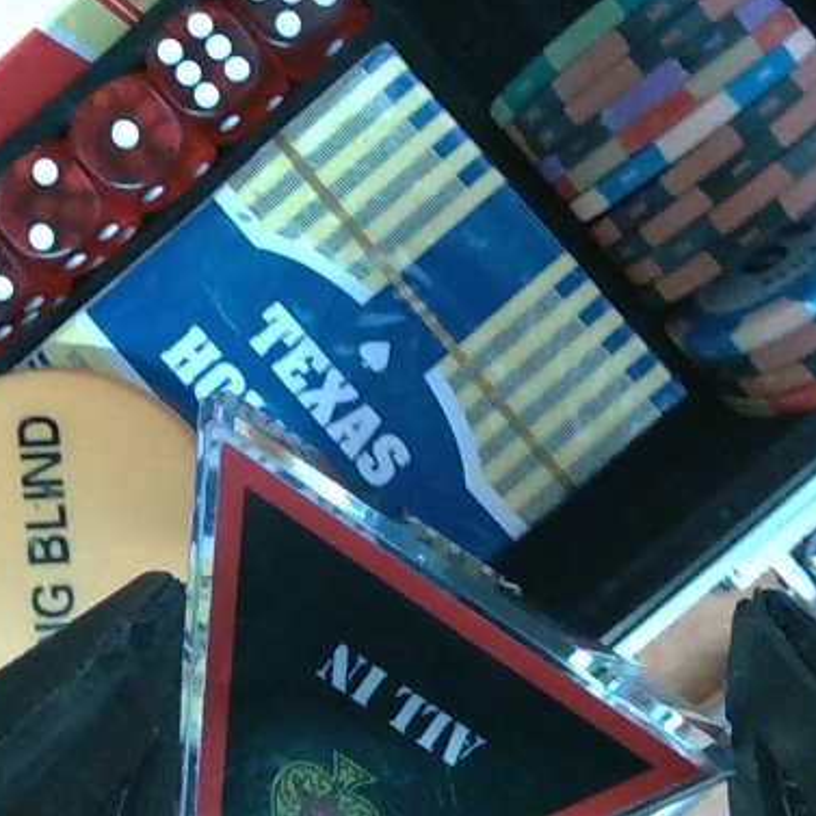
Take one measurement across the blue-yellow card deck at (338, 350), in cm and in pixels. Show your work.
Actual span ≈ 6.3 cm
Opposite edges: (209, 201), (507, 544)
Span in the image = √((507 - 209)² + (544 - 201)²) = 454 px
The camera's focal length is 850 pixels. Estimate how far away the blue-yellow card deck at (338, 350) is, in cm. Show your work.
Distance = focal length × actual span / span in the image = 850 × 6.3 / 454 = 11.8 cm
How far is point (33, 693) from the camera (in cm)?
6.5
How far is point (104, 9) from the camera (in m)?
0.122
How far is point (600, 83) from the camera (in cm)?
10.4
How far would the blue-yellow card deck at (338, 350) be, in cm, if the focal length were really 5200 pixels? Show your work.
Distance = focal length × actual span / span in the image = 5200 × 6.3 / 454 = 72.2 cm
